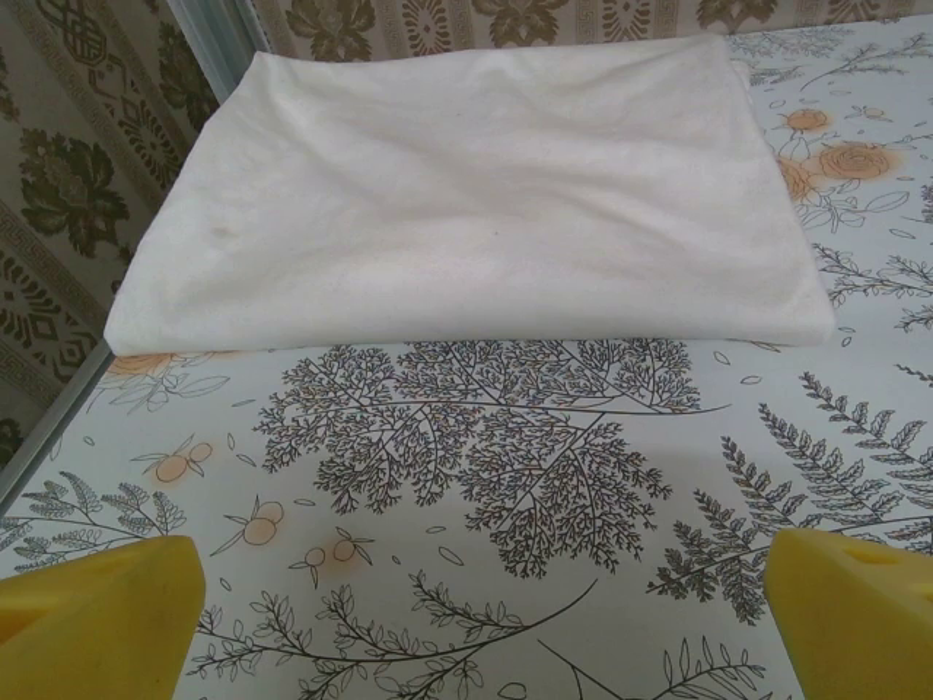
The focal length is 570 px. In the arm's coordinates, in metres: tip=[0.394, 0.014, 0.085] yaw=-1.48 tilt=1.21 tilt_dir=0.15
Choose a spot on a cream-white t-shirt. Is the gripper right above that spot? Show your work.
Cream-white t-shirt: at (467, 190)
Going straight down, the gripper lands at: (522, 670)
Error right in the image: about -0.008 m
Error up in the image: about 0.173 m
Image right, in the arm's axes = (cos(yaw), sin(yaw)) = (cos(-1.48), sin(-1.48)) = (0.091, -0.996)
Image up, in the arm's axes = (-sin(yaw), cos(yaw)) = (0.996, 0.091)
Move = error right * image right + error up * image up = -0.008 * (0.091, -0.996) + 0.173 * (0.996, 0.091) = (0.172, 0.024) m
New position = tip + move = (0.394, 0.014) + (0.172, 0.024) = (0.566, 0.038) m
Length of the move = sqrt(0.172^2 + 0.024^2) = 0.174 m
Lined up (within 0.02 m)? 0.174 >= 0.02, so no
